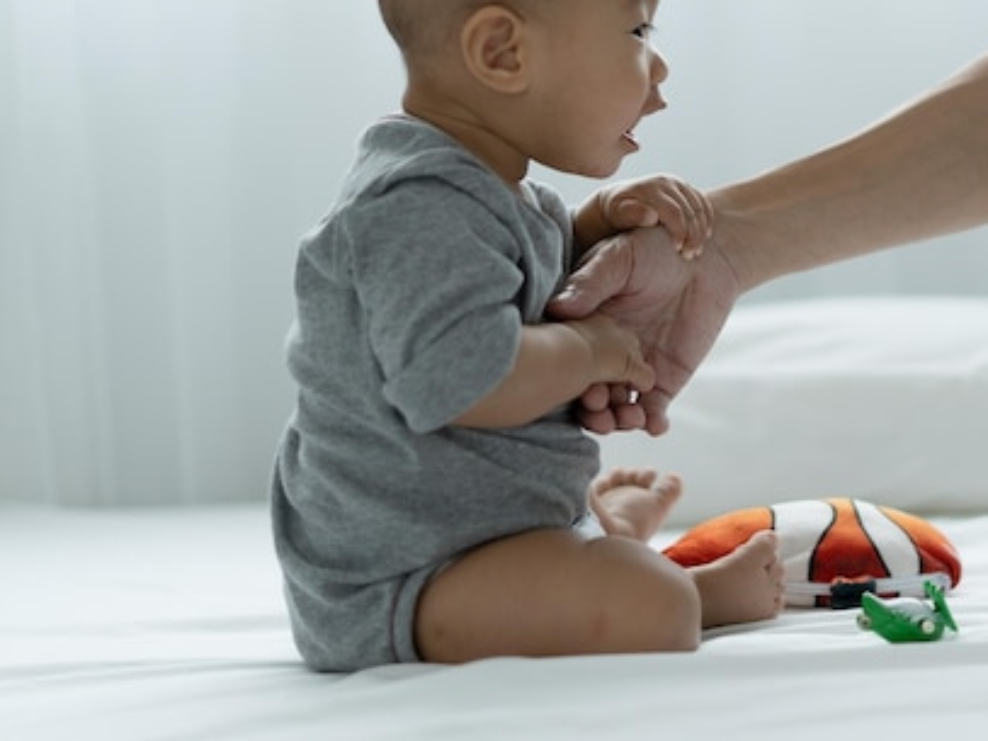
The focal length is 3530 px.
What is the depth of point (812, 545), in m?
1.931
